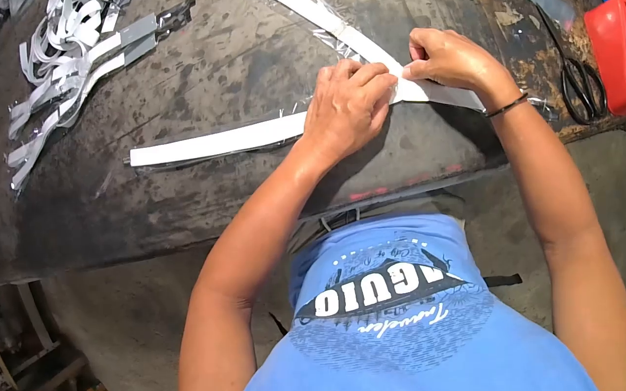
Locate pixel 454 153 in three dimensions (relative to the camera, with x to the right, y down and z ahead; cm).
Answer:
(19.0, -5.6, 36.9)

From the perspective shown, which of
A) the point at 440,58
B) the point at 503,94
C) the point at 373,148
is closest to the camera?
the point at 503,94

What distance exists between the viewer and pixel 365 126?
1.116ft

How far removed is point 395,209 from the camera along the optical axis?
46.0 cm

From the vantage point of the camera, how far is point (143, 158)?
16.56 inches

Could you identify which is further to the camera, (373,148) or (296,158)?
(373,148)

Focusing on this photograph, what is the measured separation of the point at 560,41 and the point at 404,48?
0.28 m

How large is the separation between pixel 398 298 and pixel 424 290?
28mm

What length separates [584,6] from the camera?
0.30 m

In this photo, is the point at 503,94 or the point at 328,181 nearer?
the point at 503,94

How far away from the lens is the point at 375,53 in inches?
14.71

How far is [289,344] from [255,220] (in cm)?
13.6

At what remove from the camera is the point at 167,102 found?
421mm

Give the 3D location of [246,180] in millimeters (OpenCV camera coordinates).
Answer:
(-92, -20, 411)

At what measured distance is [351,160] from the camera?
15.36 inches

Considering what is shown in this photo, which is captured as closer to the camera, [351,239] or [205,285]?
[205,285]

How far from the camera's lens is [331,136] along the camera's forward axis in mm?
342

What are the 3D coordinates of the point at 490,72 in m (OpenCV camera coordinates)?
(0.184, -0.129, 0.257)

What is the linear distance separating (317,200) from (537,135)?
0.28 metres

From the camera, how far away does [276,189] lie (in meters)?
0.34

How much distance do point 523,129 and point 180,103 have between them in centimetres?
46.2

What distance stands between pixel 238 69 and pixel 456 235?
0.42 meters

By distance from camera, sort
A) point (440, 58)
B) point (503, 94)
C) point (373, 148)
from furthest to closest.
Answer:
1. point (373, 148)
2. point (440, 58)
3. point (503, 94)
